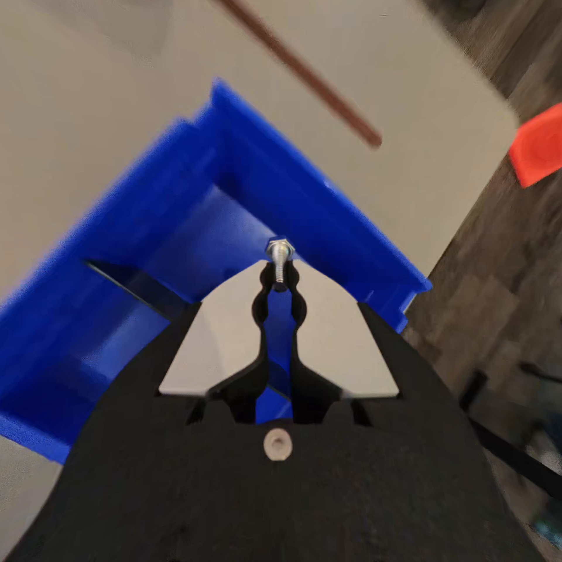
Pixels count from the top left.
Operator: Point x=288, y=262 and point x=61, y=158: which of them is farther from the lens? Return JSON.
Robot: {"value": "point x=61, y=158"}
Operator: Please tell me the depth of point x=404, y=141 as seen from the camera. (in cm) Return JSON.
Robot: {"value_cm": 29.1}
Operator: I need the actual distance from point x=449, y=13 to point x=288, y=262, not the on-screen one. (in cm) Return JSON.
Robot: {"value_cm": 175.7}
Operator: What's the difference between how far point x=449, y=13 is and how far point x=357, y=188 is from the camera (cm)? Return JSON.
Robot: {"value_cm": 82.1}
